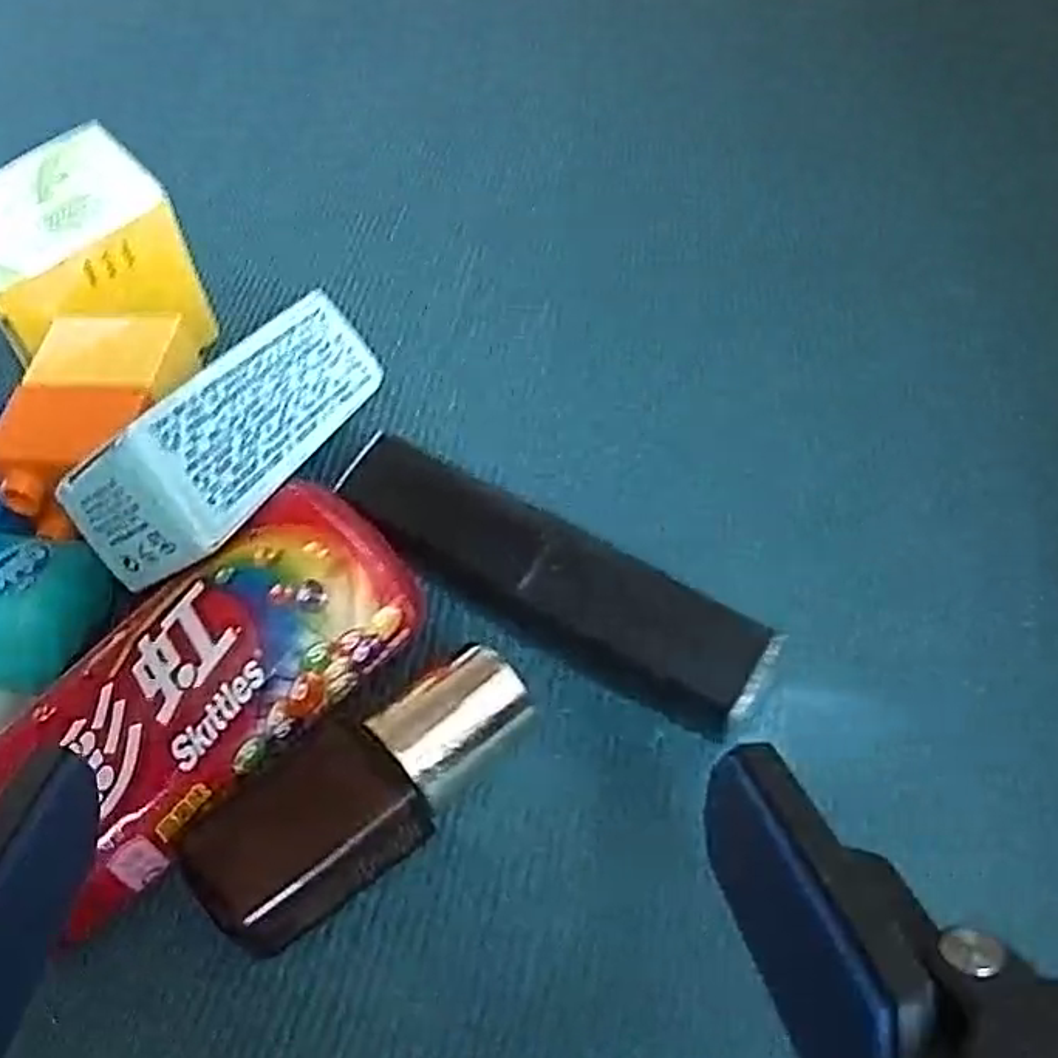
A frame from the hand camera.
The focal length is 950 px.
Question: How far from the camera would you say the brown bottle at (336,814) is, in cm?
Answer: 12.8

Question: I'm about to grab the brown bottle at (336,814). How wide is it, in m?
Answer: 0.023

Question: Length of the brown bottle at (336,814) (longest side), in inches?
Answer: 2.2

